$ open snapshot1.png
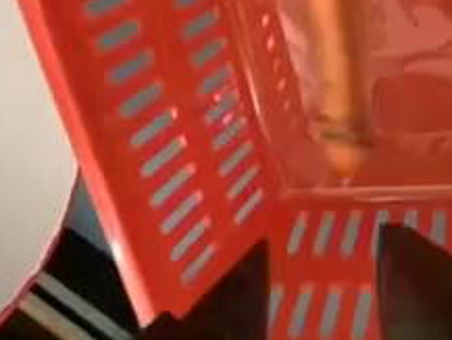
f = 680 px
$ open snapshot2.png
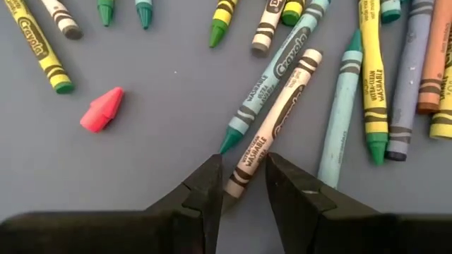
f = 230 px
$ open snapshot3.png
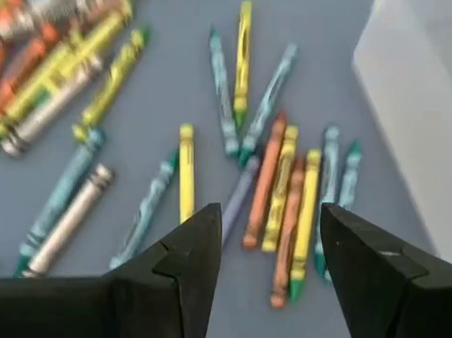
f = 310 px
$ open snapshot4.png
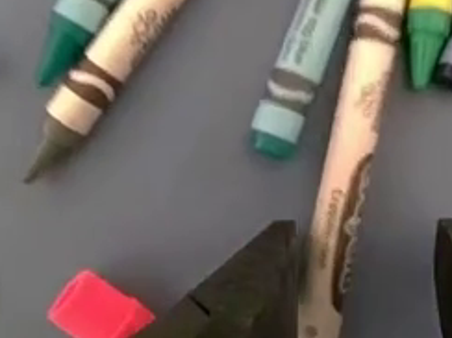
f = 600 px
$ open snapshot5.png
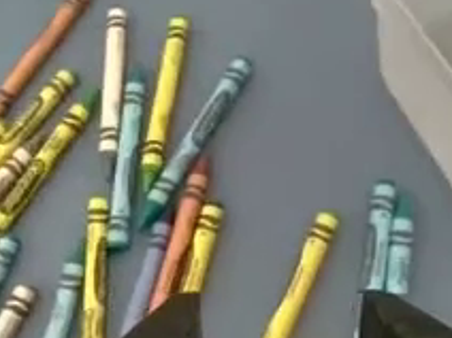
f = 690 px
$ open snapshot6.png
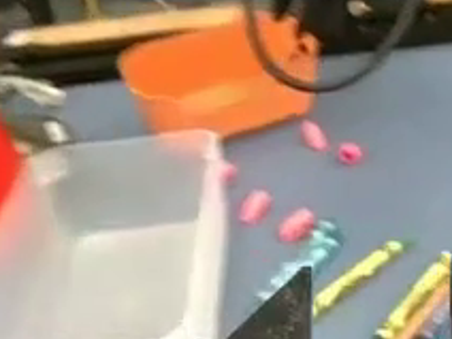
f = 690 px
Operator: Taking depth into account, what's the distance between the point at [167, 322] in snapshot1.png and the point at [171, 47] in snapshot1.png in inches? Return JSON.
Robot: {"value_in": 3.4}
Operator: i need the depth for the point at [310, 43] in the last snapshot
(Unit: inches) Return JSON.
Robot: {"value_in": 22.5}
